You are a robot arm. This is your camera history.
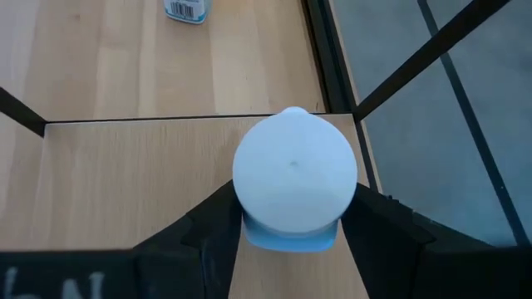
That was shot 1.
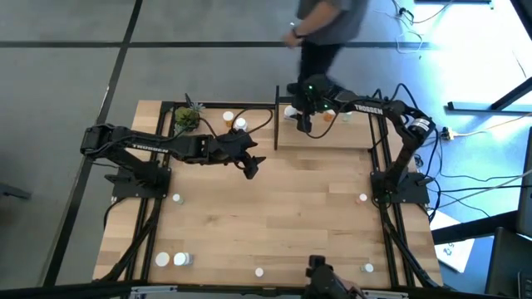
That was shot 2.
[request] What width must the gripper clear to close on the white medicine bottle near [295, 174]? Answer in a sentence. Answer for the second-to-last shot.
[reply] The breadth of the white medicine bottle near [295, 174] is about 3.8 cm.
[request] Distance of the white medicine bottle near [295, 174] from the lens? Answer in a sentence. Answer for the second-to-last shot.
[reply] Judging by eye, the white medicine bottle near [295, 174] is 8.1 cm from the camera.
